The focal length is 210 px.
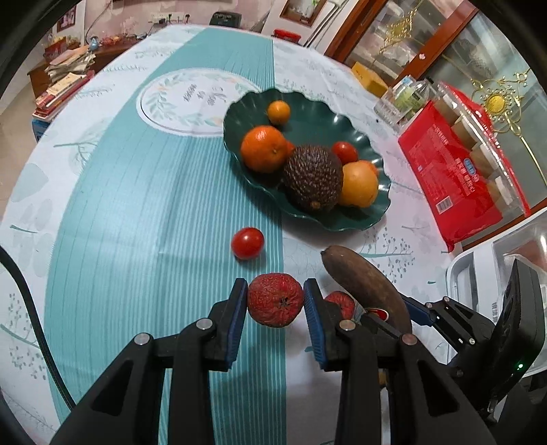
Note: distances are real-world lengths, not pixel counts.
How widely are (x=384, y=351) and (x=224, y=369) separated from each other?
62 millimetres

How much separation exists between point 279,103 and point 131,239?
0.791 feet

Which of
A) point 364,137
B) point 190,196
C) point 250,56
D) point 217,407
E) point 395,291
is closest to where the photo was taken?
point 217,407

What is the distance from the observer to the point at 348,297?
0.176 m

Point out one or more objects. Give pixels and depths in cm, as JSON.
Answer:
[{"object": "wrinkled red lychee", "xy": [275, 300], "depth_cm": 10.9}, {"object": "tablecloth", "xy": [137, 205], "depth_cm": 16.5}]

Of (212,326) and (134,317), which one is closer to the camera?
(212,326)

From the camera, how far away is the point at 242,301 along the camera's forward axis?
102 millimetres

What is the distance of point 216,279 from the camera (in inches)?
6.60

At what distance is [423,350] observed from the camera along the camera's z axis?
5.6 centimetres

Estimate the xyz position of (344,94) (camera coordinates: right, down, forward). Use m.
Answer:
(0.183, -0.349, 0.426)

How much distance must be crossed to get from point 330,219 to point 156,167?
190mm

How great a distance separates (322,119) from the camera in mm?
301

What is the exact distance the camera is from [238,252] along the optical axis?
16.7 centimetres

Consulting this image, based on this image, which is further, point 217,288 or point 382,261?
point 382,261

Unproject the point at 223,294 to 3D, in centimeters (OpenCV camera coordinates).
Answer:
(-4.0, 5.1, 16.4)

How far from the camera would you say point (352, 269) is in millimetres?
160

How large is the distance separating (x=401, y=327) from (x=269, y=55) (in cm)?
60.4

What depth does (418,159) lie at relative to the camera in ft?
1.200
